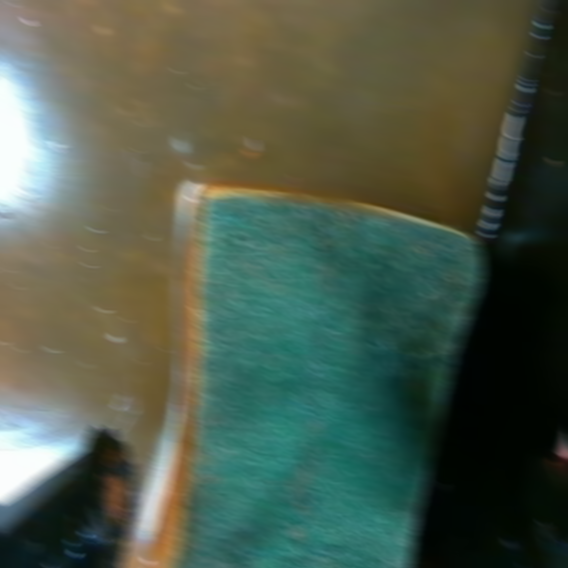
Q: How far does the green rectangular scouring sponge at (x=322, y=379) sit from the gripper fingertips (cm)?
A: 2.0 cm
